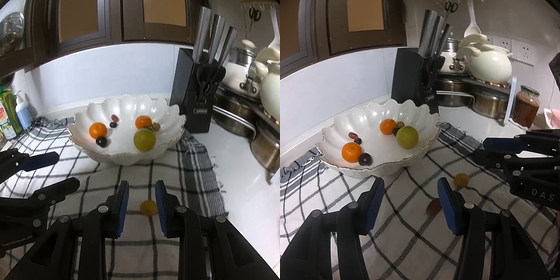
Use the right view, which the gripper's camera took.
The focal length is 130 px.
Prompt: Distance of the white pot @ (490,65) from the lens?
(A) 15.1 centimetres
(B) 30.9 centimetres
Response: (B) 30.9 centimetres

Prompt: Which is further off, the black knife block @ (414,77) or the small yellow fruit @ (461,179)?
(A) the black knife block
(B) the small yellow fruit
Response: (A) the black knife block

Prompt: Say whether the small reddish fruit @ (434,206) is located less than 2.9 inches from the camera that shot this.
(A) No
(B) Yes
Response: (A) No

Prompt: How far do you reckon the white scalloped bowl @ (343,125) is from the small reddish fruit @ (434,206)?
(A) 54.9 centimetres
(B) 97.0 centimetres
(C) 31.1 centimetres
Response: (C) 31.1 centimetres

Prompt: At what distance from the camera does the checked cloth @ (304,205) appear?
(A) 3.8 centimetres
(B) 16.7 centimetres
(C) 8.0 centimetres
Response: (B) 16.7 centimetres

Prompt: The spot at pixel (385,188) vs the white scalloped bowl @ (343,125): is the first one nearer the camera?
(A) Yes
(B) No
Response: (A) Yes

